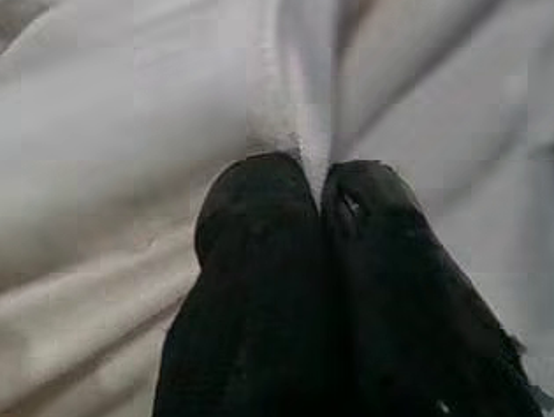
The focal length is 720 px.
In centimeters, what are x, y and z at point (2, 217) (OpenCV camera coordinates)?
(-4.2, 0.1, 10.9)

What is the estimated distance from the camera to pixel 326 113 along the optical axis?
10.6 cm

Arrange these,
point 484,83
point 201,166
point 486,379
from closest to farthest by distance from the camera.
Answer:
point 486,379 < point 201,166 < point 484,83

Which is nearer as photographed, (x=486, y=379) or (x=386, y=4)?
(x=486, y=379)

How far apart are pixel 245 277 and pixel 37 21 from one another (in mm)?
80

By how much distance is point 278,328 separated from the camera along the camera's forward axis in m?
0.065

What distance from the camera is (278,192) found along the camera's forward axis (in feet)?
0.277

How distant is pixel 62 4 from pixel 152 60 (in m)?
0.034

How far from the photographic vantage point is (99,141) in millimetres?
107

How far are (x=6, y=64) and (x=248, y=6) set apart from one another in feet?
0.142

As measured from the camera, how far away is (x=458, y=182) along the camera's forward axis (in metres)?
0.137

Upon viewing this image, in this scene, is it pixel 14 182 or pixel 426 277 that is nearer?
pixel 426 277

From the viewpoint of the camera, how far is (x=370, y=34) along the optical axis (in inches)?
4.76

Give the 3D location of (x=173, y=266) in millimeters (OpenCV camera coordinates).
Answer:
(-16, 9, 110)

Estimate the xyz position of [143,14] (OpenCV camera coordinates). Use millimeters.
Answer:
(-24, -34, 123)

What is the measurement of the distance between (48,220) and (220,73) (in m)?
0.035

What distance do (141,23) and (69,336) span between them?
0.174ft

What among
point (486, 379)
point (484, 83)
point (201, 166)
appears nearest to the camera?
point (486, 379)

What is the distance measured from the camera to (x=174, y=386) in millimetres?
65

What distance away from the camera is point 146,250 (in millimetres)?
111

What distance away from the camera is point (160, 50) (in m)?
0.113

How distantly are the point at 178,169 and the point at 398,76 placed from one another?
43 millimetres

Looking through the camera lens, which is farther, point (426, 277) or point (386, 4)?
point (386, 4)
